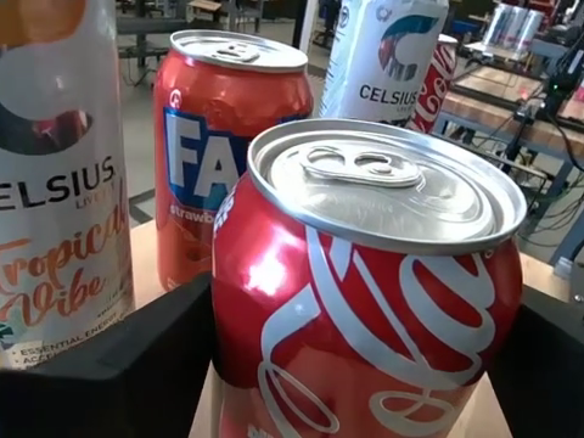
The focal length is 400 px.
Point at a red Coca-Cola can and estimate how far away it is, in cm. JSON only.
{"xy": [372, 280], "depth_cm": 6.4}
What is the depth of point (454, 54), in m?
0.313
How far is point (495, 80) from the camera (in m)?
1.657
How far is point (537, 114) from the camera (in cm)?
131.5
